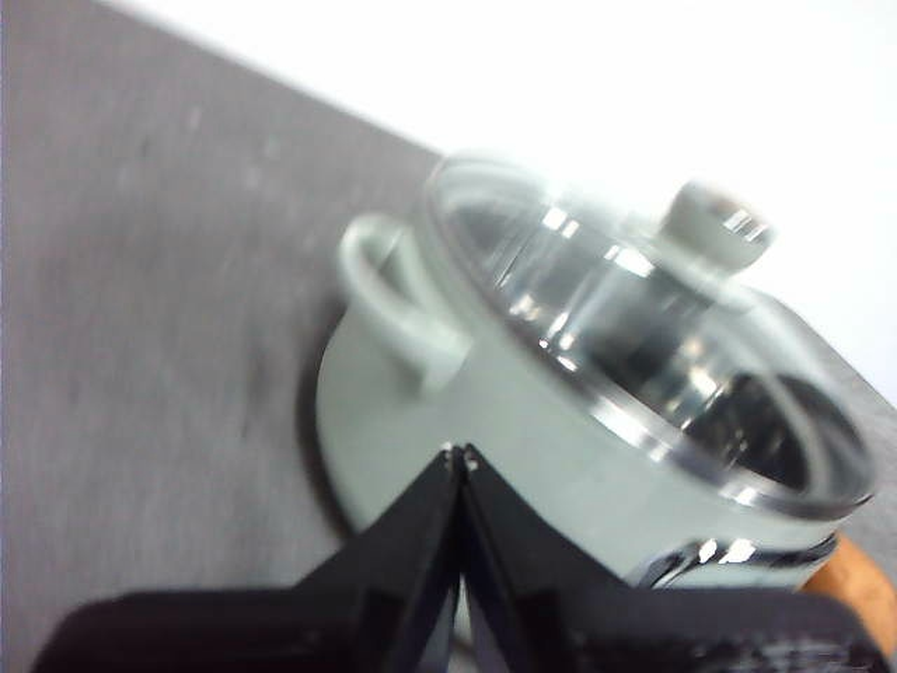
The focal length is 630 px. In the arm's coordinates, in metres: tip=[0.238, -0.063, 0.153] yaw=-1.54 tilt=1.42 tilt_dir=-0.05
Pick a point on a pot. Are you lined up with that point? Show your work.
Pot: pixel (530, 323)
Where the gripper would land, going straight down: below the picture
Offset right in the picture ≈ 0.029 m
Offset up in the picture ≈ 0.090 m
Picture right, in the arm's axes = (cos(yaw), sin(yaw)) = (cos(-1.54), sin(-1.54)) = (0.031, -1.000)
Picture up, in the arm's axes = (-sin(yaw), cos(yaw)) = (1.000, 0.031)
Move = offset right × picture right + offset up × picture up = 0.029 × (0.031, -1.000) + 0.090 × (1.000, 0.031) = (0.091, -0.026) m
New position = tip + move = (0.238, -0.063) + (0.091, -0.026) = (0.329, -0.089) m
Distance to move = √(0.091² + (-0.026)²) = 0.095 m
Lined up (within 0.02 m)? 0.095 ≥ 0.02, so no
